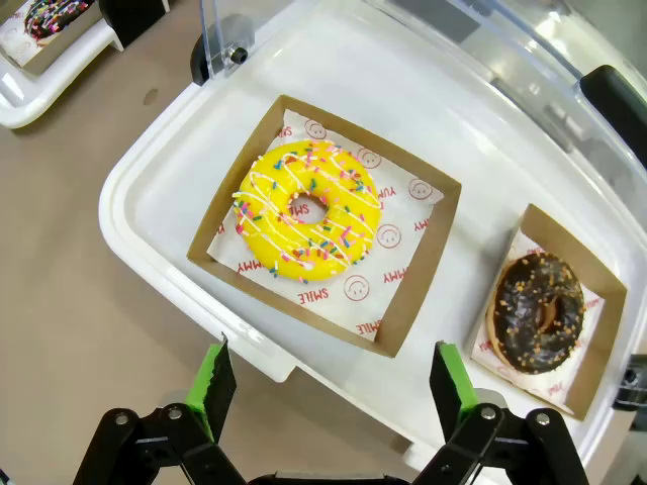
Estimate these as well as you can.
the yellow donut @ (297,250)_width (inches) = 3.4
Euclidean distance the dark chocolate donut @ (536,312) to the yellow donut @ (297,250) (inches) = 6.9
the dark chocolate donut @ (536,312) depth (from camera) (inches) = 9.1
